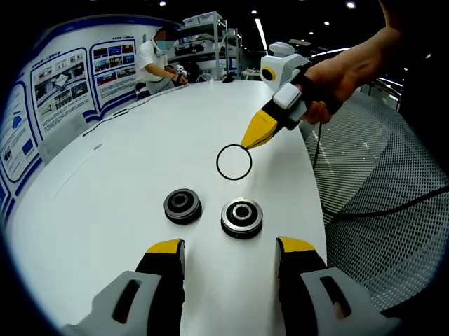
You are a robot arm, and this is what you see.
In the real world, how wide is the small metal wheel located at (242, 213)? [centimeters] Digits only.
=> 4.0
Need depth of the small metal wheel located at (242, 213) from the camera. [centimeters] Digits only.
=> 14.5
